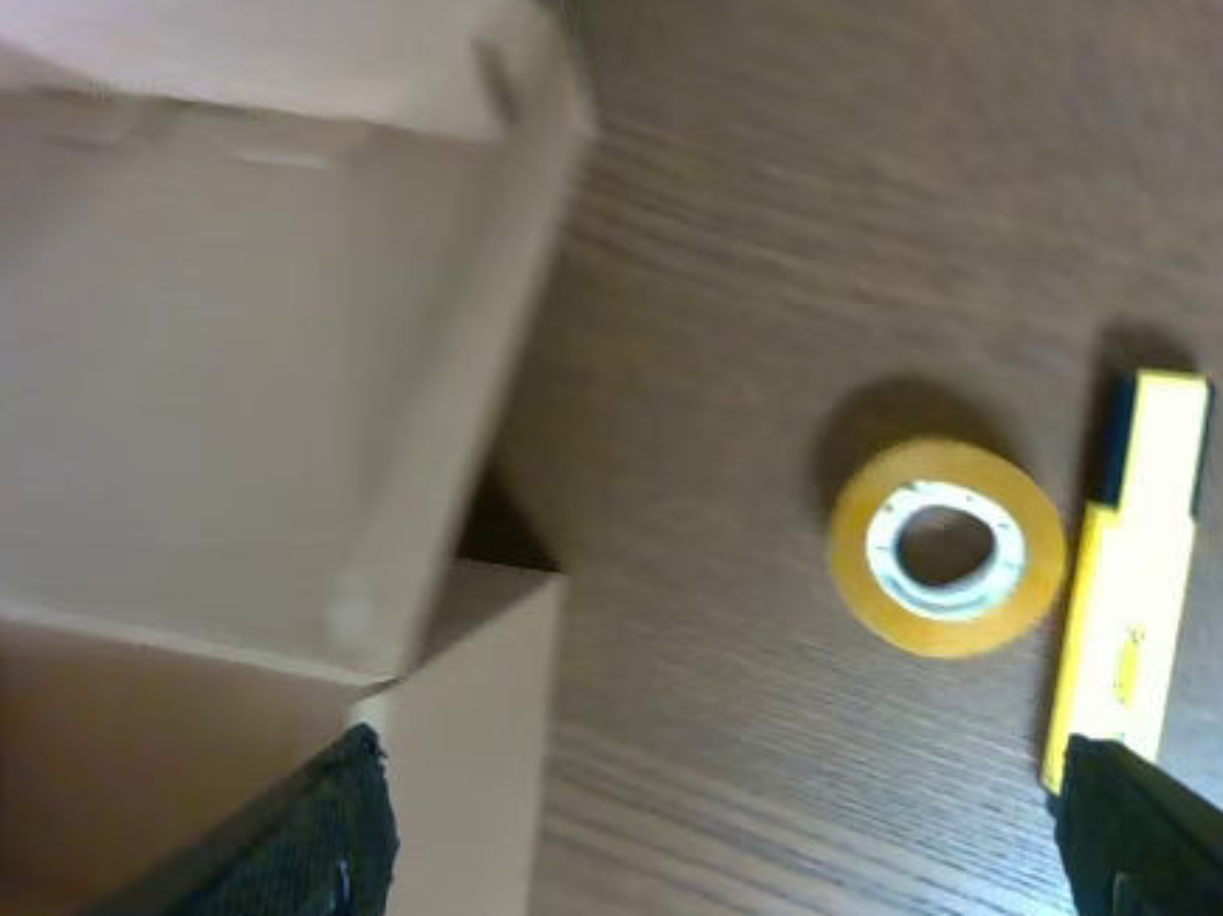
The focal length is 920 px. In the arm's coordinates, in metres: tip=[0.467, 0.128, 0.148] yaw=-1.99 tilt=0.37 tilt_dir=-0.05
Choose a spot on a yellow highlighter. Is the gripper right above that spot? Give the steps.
Yellow highlighter: pixel (1131, 573)
Spot straight below the gripper: (813, 528)
Offset right in the picture ≈ 0.078 m
Offset up in the picture ≈ -0.006 m
Picture right, in the arm's axes = (cos(yaw), sin(yaw)) = (cos(-1.99), sin(-1.99)) = (-0.407, -0.913)
Picture up, in the arm's axes = (-sin(yaw), cos(yaw)) = (0.913, -0.407)
Move = offset right × picture right + offset up × picture up = 0.078 × (-0.407, -0.913) + (-0.006) × (0.913, -0.407) = (-0.037, -0.069) m
Goal = tip + move = (0.467, 0.128) + (-0.037, -0.069) = (0.430, 0.059) m
Length of the move = √((-0.037)² + (-0.069)²) = 0.078 m
Lined up (within 0.02 m)? 0.078 ≥ 0.02, so no
